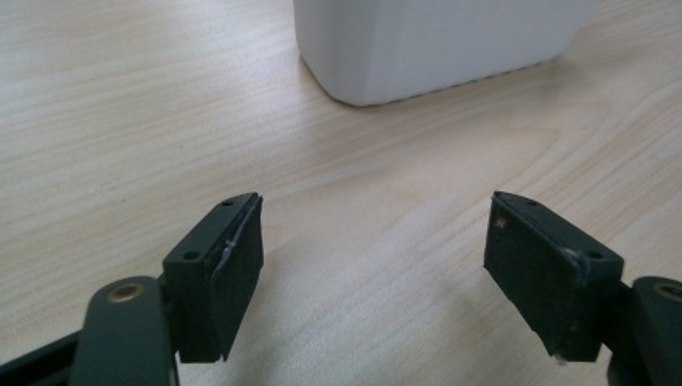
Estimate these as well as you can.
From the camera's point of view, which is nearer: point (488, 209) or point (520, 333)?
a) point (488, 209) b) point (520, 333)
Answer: b) point (520, 333)
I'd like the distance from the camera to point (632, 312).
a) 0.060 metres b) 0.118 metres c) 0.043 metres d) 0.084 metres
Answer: a) 0.060 metres
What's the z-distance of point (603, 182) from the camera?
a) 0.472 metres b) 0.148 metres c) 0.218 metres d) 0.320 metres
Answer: b) 0.148 metres
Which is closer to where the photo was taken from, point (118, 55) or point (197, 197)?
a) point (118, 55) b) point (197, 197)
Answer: b) point (197, 197)
